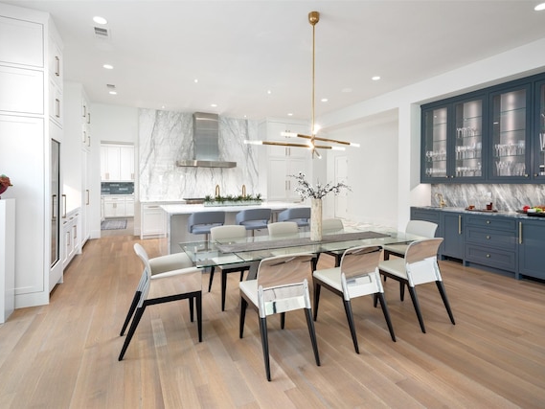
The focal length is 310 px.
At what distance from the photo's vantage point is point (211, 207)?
5222 millimetres

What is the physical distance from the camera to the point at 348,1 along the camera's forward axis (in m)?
2.91

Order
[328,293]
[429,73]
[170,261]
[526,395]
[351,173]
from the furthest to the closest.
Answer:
[351,173] → [429,73] → [328,293] → [170,261] → [526,395]

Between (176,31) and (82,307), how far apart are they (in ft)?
10.1

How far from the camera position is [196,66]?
4578 mm

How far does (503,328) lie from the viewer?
265 centimetres

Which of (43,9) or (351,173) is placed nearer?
(43,9)

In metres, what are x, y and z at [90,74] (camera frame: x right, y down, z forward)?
(-2.85, -2.04, 4.97)

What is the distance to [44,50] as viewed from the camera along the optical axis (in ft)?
10.3

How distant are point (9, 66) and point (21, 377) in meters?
2.74

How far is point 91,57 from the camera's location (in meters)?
4.32

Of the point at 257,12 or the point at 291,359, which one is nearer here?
the point at 291,359

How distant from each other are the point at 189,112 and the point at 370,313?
632cm

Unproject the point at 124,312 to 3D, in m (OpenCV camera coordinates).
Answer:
(-1.42, 1.04, 3.04)

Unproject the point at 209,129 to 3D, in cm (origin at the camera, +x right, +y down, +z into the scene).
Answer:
(-150, -178, 751)

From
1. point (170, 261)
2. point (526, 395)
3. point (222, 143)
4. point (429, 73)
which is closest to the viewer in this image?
point (526, 395)

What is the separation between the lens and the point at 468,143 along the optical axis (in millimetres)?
4737

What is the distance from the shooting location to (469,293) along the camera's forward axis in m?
3.49

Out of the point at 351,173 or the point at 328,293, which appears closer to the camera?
the point at 328,293

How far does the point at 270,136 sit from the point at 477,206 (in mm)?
4758

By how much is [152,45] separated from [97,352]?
3406 mm

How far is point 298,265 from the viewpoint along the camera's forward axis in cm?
215

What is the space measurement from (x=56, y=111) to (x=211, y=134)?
4.13 m
